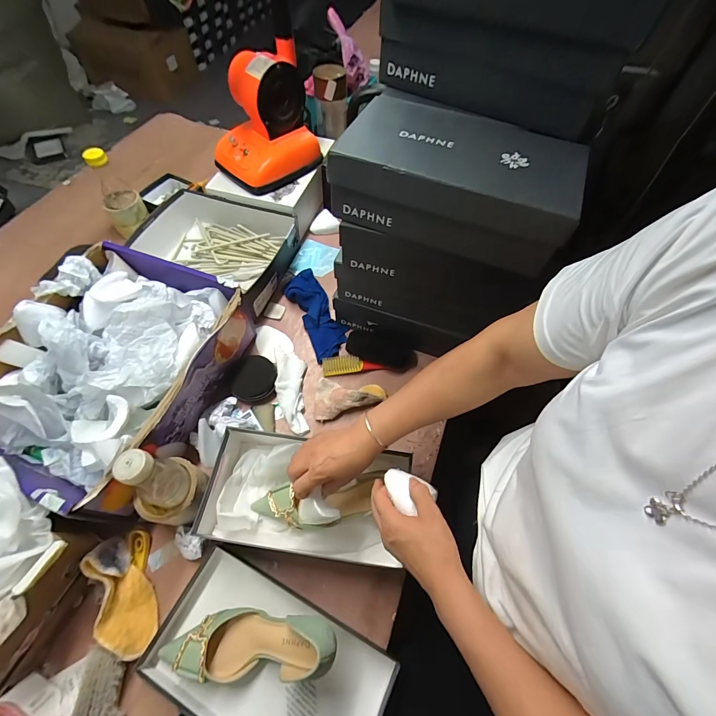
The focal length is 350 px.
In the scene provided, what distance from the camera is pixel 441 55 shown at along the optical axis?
45.5cm

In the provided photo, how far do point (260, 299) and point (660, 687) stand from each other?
2.384ft

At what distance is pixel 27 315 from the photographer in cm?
55.3

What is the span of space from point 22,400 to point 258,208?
0.562 metres

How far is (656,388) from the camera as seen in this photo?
7.97 inches

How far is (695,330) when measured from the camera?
0.651 ft

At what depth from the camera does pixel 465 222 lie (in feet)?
1.386

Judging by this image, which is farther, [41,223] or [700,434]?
[41,223]

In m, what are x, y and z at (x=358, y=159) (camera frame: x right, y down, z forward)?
(0.001, -0.237, 0.414)

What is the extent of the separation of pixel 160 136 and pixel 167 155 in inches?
1.85

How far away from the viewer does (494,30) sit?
0.409 metres

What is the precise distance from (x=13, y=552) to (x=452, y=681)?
25.63 inches

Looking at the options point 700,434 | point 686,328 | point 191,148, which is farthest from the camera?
point 191,148

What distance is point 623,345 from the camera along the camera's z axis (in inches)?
9.30

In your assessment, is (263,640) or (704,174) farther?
(704,174)

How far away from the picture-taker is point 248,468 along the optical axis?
0.563 metres

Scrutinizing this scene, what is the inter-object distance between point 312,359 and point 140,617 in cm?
47.5

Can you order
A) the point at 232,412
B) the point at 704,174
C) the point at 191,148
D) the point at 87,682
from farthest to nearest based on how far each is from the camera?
the point at 191,148, the point at 704,174, the point at 232,412, the point at 87,682

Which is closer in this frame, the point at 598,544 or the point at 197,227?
the point at 598,544

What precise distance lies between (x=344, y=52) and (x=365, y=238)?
2.729 feet

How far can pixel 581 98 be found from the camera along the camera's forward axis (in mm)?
412

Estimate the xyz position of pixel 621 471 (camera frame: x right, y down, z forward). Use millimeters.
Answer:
(164, 71, 216)

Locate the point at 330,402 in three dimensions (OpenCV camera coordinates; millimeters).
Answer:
(-51, 82, 638)
